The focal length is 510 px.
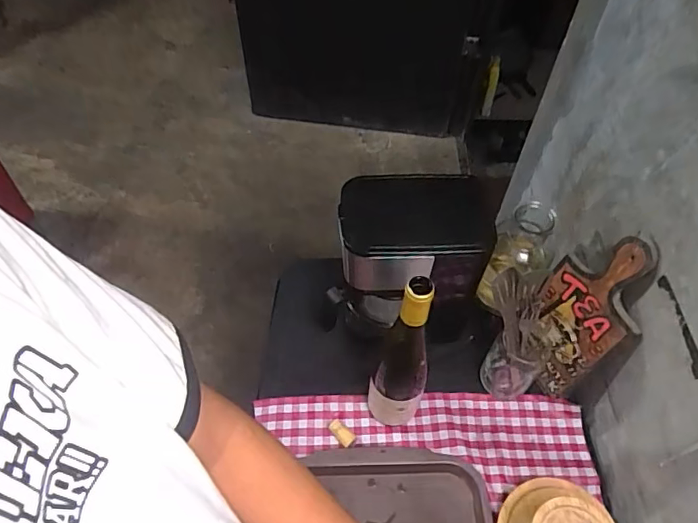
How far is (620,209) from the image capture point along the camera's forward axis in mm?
708

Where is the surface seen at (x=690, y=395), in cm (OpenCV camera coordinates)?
(37.8, 14.8, 55.5)

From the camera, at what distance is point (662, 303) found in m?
0.61

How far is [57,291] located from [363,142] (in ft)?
6.89

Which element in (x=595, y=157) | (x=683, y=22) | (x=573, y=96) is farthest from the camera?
(x=573, y=96)

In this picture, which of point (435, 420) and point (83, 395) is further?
point (435, 420)

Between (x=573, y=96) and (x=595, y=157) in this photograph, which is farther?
(x=573, y=96)

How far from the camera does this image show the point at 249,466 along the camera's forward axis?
0.39 metres

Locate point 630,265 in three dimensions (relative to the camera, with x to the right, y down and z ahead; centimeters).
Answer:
(35.8, 0.6, 64.0)

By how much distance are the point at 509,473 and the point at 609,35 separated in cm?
67.3

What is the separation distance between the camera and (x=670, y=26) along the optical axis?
2.000ft

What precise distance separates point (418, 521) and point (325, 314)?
1.050 feet

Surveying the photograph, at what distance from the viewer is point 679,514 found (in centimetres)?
57.4

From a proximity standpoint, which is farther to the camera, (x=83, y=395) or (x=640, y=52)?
(x=640, y=52)

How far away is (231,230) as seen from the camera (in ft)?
6.07

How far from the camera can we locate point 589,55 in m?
0.84

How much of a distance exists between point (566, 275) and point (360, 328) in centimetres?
31.5

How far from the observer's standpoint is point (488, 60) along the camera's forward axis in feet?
7.59

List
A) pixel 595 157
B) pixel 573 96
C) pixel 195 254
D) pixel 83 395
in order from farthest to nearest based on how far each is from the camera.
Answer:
pixel 195 254
pixel 573 96
pixel 595 157
pixel 83 395

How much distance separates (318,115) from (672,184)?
1.77m

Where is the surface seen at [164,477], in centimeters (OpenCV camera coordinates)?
(-10.6, 12.5, 30.1)

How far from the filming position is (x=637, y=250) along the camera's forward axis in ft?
2.06

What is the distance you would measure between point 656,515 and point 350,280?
18.81 inches
